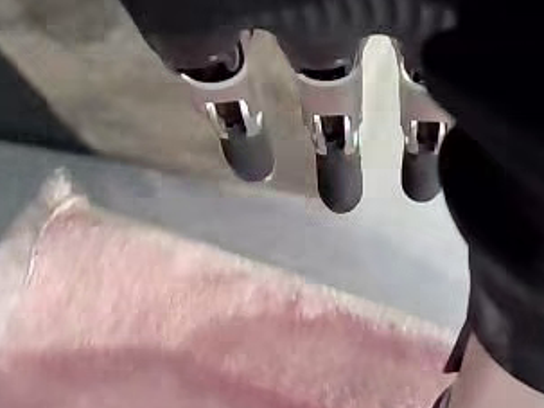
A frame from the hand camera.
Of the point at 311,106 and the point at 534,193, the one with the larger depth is the point at 311,106.
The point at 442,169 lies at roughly 0.07 m from the camera.
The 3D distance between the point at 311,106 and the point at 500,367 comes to 0.11 m.
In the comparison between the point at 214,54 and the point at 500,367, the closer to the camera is the point at 500,367.
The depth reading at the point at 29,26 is 0.22 m.
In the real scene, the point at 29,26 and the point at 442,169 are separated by 0.19 m, point to point.
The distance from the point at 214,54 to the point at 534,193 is 0.08 m.
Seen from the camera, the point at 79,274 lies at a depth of 0.24 m.
